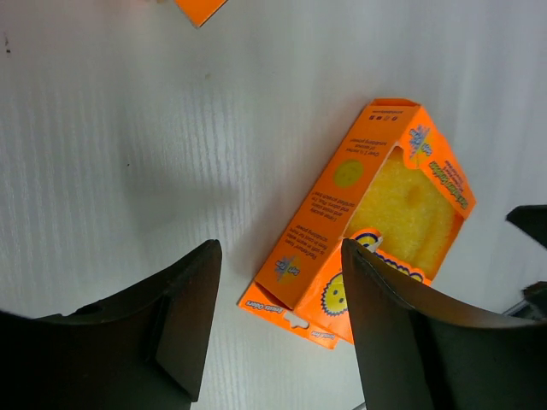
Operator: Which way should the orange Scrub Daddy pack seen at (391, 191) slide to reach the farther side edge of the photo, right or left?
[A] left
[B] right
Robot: A
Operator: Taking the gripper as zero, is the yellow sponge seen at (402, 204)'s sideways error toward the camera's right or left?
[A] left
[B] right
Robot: B
